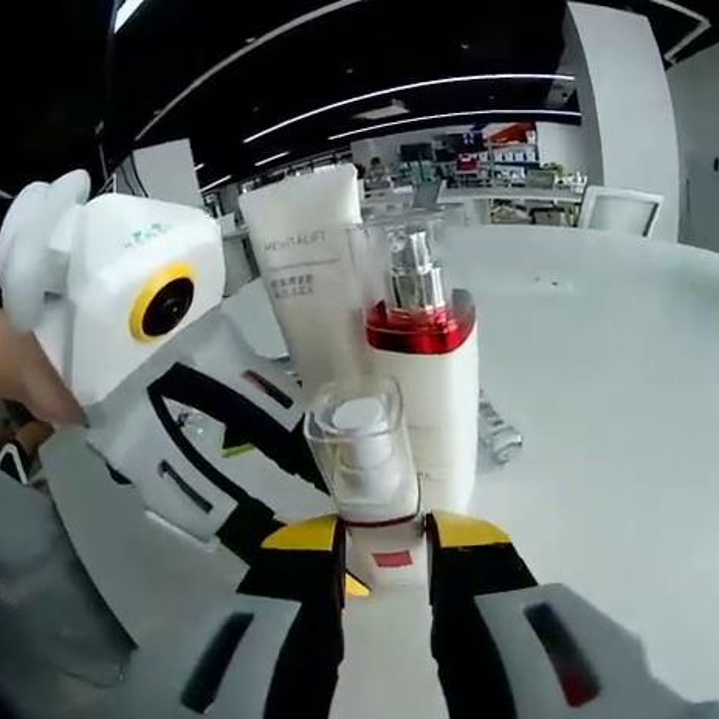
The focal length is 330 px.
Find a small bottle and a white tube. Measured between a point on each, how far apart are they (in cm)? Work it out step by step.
Small bottle: at (355, 430), depth ≈ 8.3 cm
White tube: at (298, 217), depth ≈ 12.1 cm
Difference across the image ≈ 8.4 cm
Depth difference = 12.1 − 8.3 = 3.8 cm
Distance = √(difference across the image² + depth difference²) = √(8.4² + 3.8²) = 9.2 cm
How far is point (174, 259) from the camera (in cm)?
7.4
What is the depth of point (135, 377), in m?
0.094
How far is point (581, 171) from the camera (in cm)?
357.6
